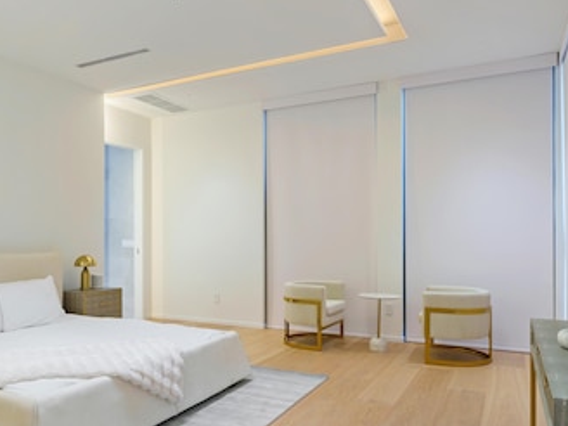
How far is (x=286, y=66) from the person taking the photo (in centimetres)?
512

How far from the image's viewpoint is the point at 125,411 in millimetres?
2560

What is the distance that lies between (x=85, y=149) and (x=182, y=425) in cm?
341

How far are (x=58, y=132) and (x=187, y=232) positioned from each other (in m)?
2.33

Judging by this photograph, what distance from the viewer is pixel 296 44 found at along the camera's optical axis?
4521mm

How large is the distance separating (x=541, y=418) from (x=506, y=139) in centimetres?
284

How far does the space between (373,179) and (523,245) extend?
1.59 m

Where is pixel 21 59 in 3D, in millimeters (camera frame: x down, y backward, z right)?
(-1406, -4404, -2416)

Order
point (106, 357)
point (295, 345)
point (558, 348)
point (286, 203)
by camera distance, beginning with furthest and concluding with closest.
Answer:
1. point (286, 203)
2. point (295, 345)
3. point (106, 357)
4. point (558, 348)

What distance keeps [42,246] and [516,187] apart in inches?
182

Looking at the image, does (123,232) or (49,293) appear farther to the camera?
(123,232)

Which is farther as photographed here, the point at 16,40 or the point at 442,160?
the point at 442,160

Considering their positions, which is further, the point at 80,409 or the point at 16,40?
the point at 16,40

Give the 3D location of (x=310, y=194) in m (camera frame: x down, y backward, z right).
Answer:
(-0.20, -6.08, 0.28)

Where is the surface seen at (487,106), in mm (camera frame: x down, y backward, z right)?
(-1032, -5396, 1954)

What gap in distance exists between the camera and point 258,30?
415cm

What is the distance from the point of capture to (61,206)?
488 cm

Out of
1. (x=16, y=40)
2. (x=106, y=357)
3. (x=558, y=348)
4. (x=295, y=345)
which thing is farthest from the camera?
(x=295, y=345)

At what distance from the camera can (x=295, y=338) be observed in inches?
218

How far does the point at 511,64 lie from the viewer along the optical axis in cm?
526

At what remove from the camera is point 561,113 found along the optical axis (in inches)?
197

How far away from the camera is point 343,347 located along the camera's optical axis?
5.21 metres

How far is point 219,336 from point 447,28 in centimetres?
307
